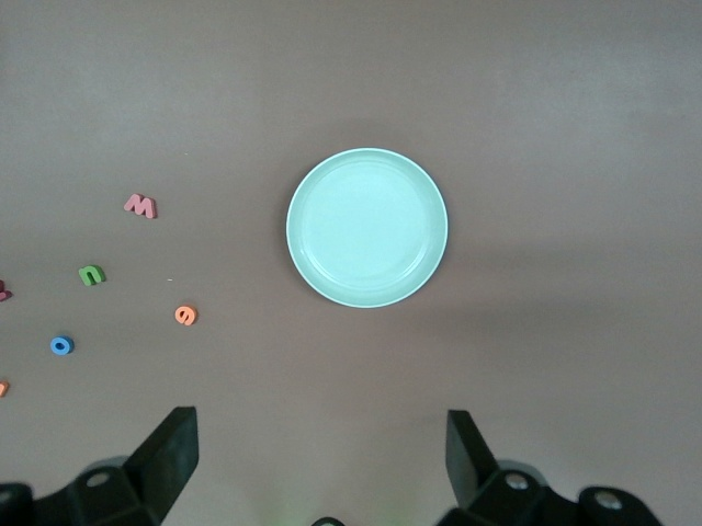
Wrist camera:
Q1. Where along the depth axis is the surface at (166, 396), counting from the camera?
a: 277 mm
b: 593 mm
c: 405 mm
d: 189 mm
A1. b

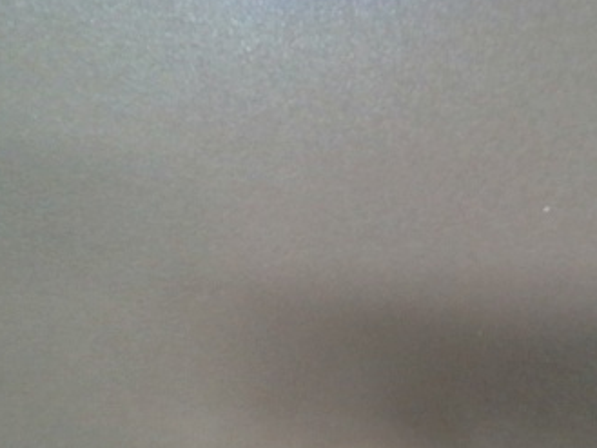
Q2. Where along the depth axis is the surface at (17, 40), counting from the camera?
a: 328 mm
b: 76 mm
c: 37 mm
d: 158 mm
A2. d

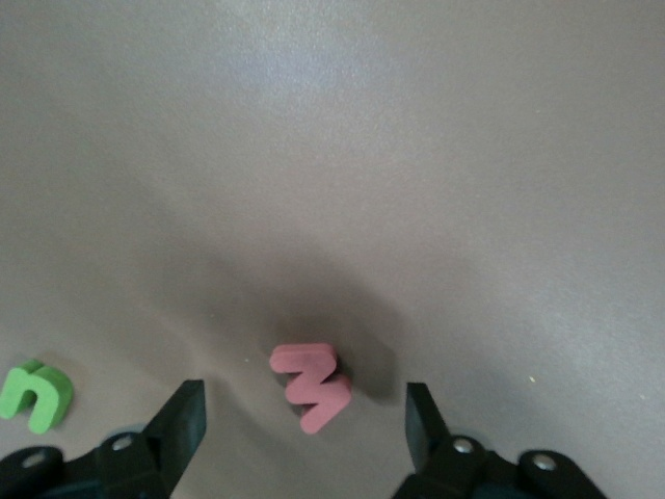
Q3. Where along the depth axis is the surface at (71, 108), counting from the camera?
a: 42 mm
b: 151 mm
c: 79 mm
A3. b

